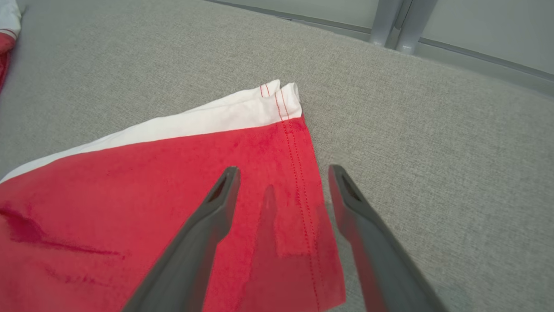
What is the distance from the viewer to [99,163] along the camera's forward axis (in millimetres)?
179

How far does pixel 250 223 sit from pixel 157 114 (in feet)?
0.437

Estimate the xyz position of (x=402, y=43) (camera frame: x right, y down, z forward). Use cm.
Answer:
(26.6, -23.7, 46.7)

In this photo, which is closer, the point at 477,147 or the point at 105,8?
the point at 477,147

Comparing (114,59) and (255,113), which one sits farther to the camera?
(114,59)

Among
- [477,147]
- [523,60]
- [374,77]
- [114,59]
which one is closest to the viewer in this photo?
[477,147]

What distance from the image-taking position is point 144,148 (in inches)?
7.17

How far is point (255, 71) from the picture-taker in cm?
20.0

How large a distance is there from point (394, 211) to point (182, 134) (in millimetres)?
168

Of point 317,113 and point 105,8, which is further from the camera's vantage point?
point 105,8

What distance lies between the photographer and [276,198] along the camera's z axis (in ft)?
0.514

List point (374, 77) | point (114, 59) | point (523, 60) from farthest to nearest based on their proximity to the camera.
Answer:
point (523, 60) > point (114, 59) > point (374, 77)

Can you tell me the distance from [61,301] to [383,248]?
0.694ft

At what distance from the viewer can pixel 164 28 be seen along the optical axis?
0.239 m

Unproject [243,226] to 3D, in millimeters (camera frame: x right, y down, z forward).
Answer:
(-23, 47, 151)

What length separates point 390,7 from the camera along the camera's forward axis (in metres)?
0.417

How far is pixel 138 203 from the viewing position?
6.55 inches

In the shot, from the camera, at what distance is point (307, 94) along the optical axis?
184 millimetres

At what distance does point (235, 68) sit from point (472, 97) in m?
0.193

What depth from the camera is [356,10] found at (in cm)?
45.5

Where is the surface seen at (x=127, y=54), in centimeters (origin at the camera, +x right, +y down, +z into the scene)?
(-16.0, -10.9, 23.4)

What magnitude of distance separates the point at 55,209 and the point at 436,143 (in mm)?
292
